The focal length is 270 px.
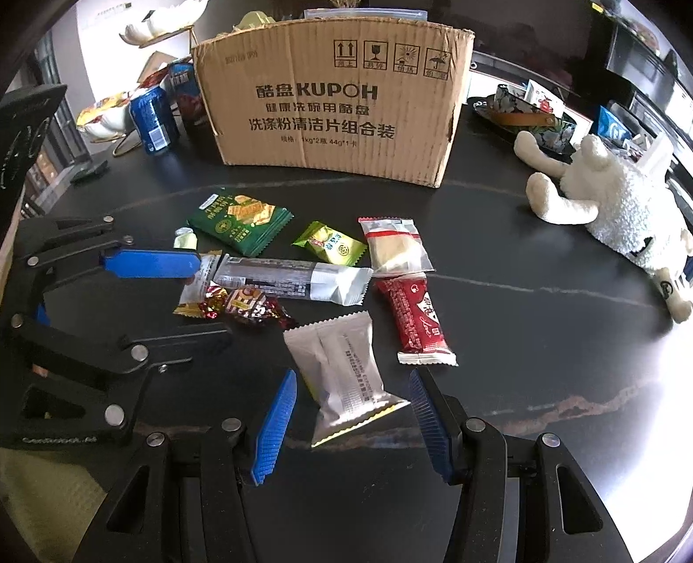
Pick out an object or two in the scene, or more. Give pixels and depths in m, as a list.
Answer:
- silver packet [344, 370]: 0.120 m

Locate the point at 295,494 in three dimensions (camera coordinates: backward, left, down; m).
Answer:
(-0.108, 0.028, 0.110)

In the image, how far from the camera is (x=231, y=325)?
0.163m

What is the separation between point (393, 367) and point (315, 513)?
0.094 meters

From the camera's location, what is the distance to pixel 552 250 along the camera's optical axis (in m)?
0.198

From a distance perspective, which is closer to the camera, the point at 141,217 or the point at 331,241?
the point at 331,241

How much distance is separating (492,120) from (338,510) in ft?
1.599

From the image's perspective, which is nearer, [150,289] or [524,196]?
[150,289]

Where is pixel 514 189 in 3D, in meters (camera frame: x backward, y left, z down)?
(-0.246, -0.183, -0.105)

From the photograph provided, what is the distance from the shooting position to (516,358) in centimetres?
14.6

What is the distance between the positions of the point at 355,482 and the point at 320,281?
116 mm

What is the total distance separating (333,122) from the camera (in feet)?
0.658

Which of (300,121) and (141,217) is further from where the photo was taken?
(141,217)

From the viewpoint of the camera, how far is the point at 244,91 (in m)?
0.184

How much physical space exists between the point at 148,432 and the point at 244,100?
271 mm

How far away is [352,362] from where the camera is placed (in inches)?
4.82

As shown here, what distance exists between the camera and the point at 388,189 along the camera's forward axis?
235 mm

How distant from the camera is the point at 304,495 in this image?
0.354 feet
